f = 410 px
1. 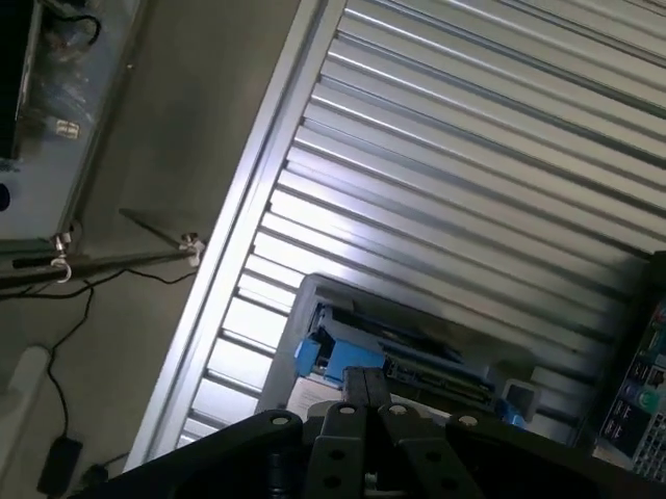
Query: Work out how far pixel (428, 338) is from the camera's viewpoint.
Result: about 32.6 cm
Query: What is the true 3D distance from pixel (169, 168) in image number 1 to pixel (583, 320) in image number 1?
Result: about 111.8 cm
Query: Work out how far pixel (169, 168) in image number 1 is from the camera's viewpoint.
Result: about 118.1 cm
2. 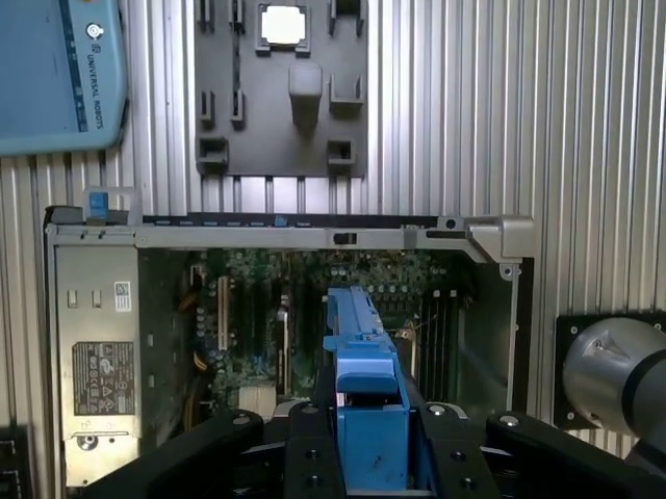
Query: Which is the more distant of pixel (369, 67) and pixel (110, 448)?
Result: pixel (369, 67)
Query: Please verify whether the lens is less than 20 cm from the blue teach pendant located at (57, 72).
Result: no
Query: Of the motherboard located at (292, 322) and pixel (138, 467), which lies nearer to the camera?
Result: pixel (138, 467)
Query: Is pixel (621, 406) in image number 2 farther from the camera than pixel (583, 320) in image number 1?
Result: yes
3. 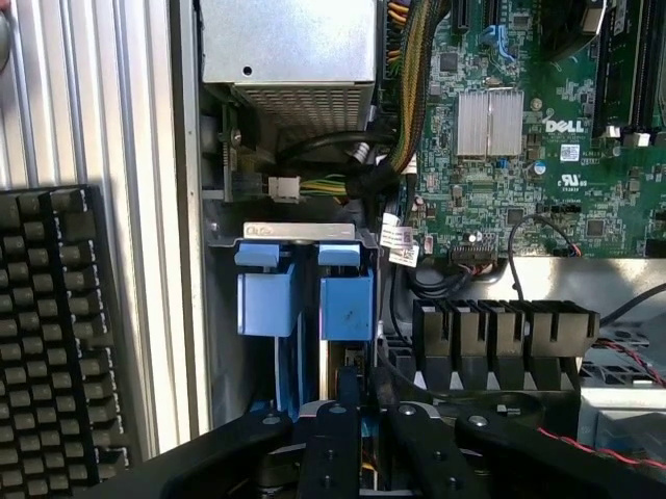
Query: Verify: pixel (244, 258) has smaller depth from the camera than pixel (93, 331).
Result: yes
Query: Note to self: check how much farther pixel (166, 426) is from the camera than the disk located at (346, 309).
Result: about 19.0 cm
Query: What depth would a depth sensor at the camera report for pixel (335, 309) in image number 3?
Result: about 16.9 cm
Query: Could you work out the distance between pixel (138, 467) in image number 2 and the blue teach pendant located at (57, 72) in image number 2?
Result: about 51.4 cm
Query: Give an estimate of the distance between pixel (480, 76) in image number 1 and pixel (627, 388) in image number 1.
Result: about 28.8 cm
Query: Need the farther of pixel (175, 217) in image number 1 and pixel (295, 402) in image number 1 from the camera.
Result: pixel (175, 217) in image number 1
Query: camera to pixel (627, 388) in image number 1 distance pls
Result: about 33.1 cm
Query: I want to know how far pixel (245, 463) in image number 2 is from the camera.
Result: about 9.7 cm
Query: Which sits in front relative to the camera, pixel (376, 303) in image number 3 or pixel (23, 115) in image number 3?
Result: pixel (376, 303) in image number 3
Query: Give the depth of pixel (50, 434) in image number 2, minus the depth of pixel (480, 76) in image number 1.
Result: 16.5 cm
